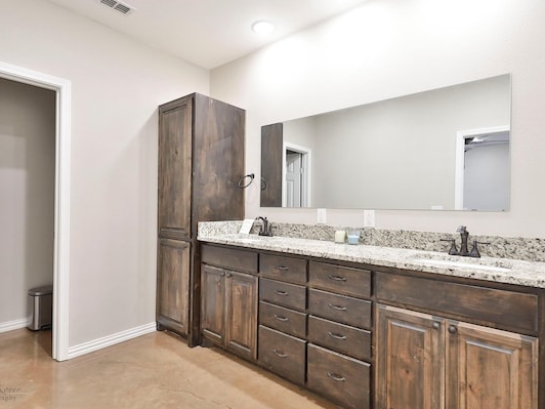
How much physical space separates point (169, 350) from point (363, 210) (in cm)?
201

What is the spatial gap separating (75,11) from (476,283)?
3.41m

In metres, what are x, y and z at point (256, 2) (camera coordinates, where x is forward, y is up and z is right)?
(2.50, 1.58, -0.13)

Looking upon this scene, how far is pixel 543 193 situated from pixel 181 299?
2.72 meters

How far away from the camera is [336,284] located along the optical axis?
6.31 feet

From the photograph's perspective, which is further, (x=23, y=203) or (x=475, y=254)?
(x=23, y=203)

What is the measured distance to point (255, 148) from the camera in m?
3.23

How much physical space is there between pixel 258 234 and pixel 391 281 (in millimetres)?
1584

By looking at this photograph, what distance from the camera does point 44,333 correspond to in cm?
304

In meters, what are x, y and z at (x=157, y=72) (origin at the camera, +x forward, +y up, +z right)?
(3.21, 1.33, -1.16)

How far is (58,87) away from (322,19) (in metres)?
2.23

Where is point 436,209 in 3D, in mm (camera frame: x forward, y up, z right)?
(2149, -34, 1090)

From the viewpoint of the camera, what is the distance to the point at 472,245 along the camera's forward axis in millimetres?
1950

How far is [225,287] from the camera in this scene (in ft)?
8.50

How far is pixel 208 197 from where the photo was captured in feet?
9.61

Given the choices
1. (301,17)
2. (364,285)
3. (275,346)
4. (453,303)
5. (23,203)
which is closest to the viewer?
(453,303)

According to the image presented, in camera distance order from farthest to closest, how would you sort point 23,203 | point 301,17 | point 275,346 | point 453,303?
point 23,203 → point 301,17 → point 275,346 → point 453,303

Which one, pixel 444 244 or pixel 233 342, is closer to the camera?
pixel 444 244

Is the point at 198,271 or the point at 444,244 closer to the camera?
the point at 444,244

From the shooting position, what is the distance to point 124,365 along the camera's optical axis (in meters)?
2.47

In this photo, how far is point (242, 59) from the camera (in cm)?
338

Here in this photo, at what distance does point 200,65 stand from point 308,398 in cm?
336

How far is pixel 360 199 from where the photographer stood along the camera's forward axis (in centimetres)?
250
